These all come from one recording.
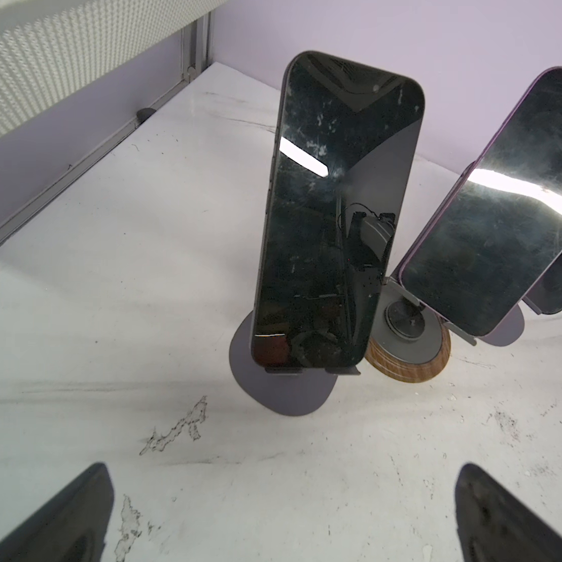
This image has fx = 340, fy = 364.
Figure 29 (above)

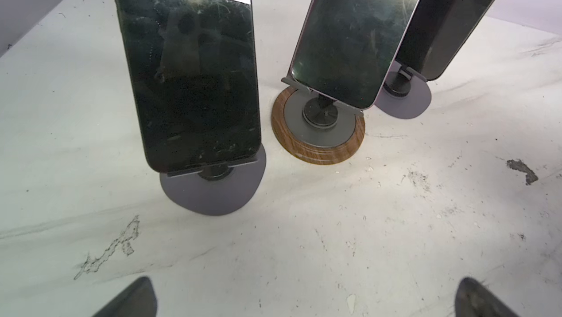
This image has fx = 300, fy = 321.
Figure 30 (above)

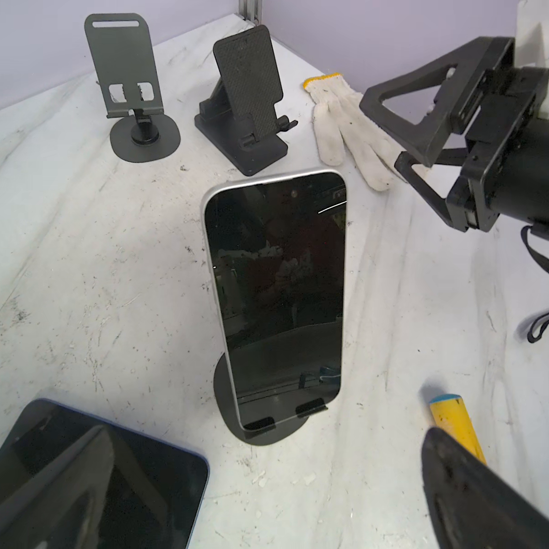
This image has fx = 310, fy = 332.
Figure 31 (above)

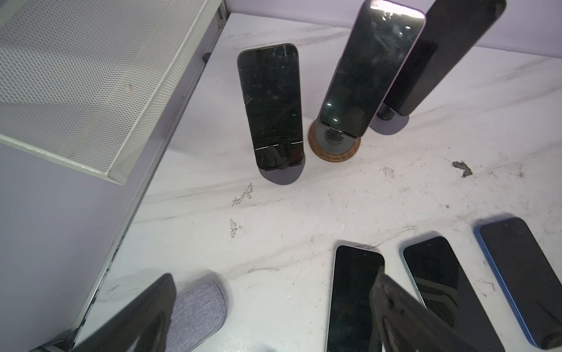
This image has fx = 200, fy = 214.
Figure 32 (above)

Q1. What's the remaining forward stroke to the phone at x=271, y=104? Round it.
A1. Close to 20 cm.

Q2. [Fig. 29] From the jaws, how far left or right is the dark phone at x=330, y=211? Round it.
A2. About 2 cm to the right.

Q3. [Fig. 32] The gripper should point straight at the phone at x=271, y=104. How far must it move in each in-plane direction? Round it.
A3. Adjust 0 cm to the left and 5 cm up.

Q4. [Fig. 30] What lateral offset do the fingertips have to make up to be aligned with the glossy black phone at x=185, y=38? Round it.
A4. Best guess: 7 cm to the left.

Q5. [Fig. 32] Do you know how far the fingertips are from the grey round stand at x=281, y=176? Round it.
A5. 26 cm, roughly.

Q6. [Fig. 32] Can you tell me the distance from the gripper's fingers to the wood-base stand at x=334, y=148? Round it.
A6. That's about 29 cm.

